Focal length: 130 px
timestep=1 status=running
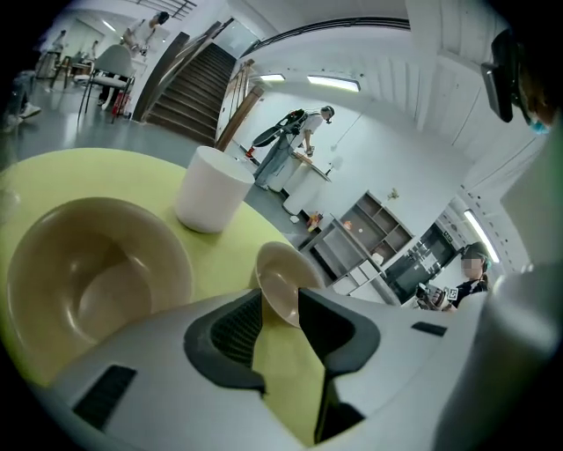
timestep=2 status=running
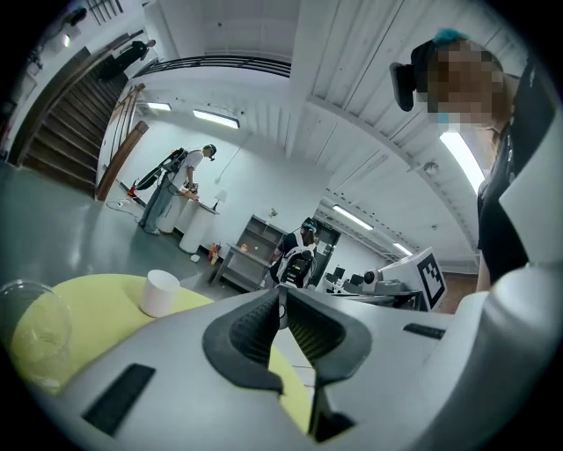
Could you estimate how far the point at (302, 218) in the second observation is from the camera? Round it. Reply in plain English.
The point at (302, 218) in the second observation lies at roughly 2.4 meters from the camera.
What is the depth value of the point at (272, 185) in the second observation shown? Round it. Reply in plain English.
The photo places the point at (272, 185) in the second observation shown at a depth of 2.4 meters.
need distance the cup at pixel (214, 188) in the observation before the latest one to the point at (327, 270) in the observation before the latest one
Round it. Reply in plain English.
A string stretched from the cup at pixel (214, 188) in the observation before the latest one to the point at (327, 270) in the observation before the latest one would measure 2.1 meters.
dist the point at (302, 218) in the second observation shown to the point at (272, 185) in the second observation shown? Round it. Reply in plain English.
The direct distance between the point at (302, 218) in the second observation shown and the point at (272, 185) in the second observation shown works out to 0.8 meters.
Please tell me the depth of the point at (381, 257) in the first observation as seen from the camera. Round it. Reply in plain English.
Measured from the camera, the point at (381, 257) in the first observation is 1.4 meters away.
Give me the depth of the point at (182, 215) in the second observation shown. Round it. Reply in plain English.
Along the camera's viewing axis, the point at (182, 215) in the second observation shown is 2.1 meters out.
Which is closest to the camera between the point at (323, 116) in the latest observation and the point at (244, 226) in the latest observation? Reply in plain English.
Of the two, the point at (323, 116) in the latest observation and the point at (244, 226) in the latest observation, the one nearest the camera is the point at (323, 116) in the latest observation.
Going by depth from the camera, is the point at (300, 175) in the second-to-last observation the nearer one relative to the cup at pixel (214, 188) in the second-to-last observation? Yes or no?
no
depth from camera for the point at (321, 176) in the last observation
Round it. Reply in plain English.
From the lens, the point at (321, 176) in the last observation is about 2.5 meters away.
